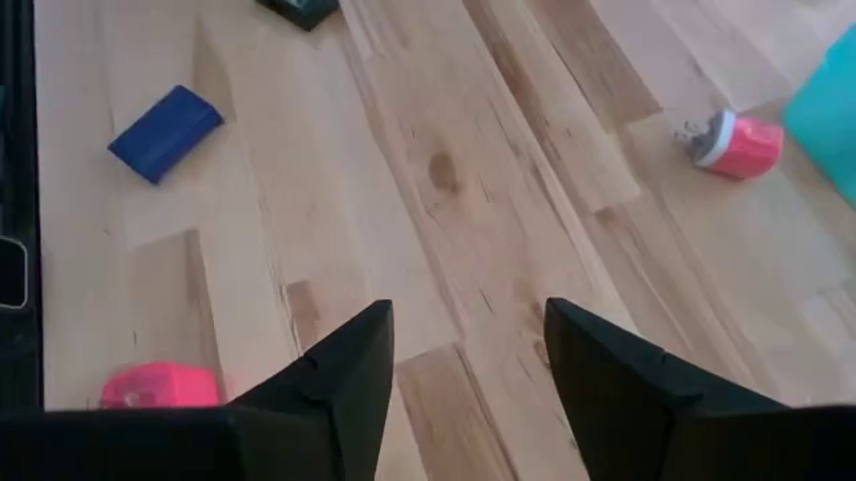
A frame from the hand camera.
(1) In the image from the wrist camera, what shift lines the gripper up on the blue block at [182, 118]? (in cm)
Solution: 17.6 left, 3.2 up
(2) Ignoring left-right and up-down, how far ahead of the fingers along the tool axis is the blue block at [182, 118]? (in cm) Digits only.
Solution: 19.2
